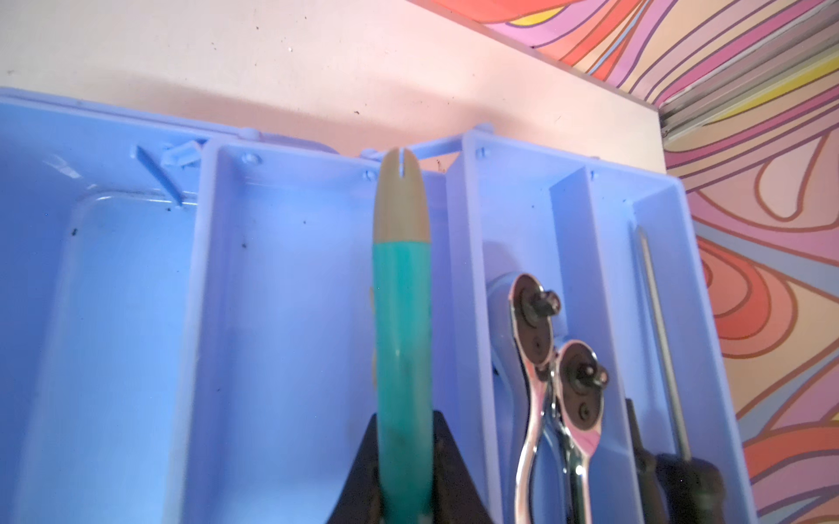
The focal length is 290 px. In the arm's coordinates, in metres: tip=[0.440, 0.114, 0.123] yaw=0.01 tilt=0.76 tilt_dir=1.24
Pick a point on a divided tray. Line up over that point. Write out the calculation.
Divided tray: pixel (281, 318)
Spot straight below the gripper: (399, 429)
Offset right in the picture ≈ -0.041 m
Offset up in the picture ≈ 0.034 m
Picture right, in the arm's axes = (cos(yaw), sin(yaw)) = (cos(0.01), sin(0.01)) = (1.000, 0.010)
Picture up, in the arm's axes = (-sin(yaw), cos(yaw)) = (-0.010, 1.000)
Move = offset right * picture right + offset up * picture up = -0.041 * (1.000, 0.010) + 0.034 * (-0.010, 1.000) = (-0.041, 0.034) m
New position = tip + move = (0.440, 0.114) + (-0.041, 0.034) = (0.399, 0.148) m
Distance to move = sqrt((-0.041)^2 + 0.034^2) = 0.053 m
Lined up already (within 0.02 m)? 0.053 >= 0.02, so no
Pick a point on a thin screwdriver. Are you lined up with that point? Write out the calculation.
Thin screwdriver: pixel (662, 339)
Spot straight below the gripper: (399, 429)
Offset right in the picture ≈ 0.130 m
Offset up in the picture ≈ 0.026 m
Picture right, in the arm's axes = (cos(yaw), sin(yaw)) = (cos(0.01), sin(0.01)) = (1.000, 0.010)
Picture up, in the arm's axes = (-sin(yaw), cos(yaw)) = (-0.010, 1.000)
Move = offset right * picture right + offset up * picture up = 0.130 * (1.000, 0.010) + 0.026 * (-0.010, 1.000) = (0.130, 0.027) m
New position = tip + move = (0.440, 0.114) + (0.130, 0.027) = (0.570, 0.141) m
Distance to move = sqrt(0.130^2 + 0.027^2) = 0.133 m
Lined up (within 0.02 m)? 0.133 >= 0.02, so no
